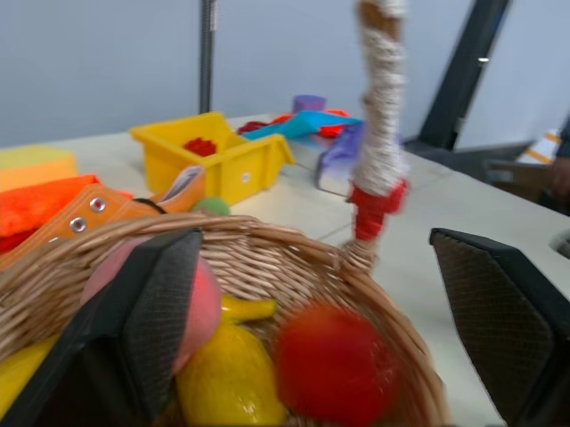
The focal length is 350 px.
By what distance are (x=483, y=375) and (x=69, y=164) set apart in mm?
419

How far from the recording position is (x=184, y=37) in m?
0.79

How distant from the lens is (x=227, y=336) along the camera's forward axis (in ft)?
0.62

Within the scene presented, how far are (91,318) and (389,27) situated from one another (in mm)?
113

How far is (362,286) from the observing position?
0.19 meters

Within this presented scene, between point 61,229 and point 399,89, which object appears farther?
point 61,229

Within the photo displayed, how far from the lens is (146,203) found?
0.874ft

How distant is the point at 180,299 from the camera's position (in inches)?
3.36

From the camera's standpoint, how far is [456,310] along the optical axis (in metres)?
0.09

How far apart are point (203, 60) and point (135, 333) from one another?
0.89 m

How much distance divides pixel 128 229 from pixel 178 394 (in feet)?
0.30

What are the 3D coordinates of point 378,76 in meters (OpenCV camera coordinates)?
(0.033, -0.048, 0.122)

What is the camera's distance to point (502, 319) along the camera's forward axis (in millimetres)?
70

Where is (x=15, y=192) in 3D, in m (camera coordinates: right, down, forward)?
(-0.178, -0.015, 0.229)

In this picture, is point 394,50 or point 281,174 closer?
point 394,50

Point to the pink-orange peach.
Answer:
(191,302)

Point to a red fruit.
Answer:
(334,364)

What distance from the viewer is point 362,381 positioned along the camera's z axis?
164 millimetres
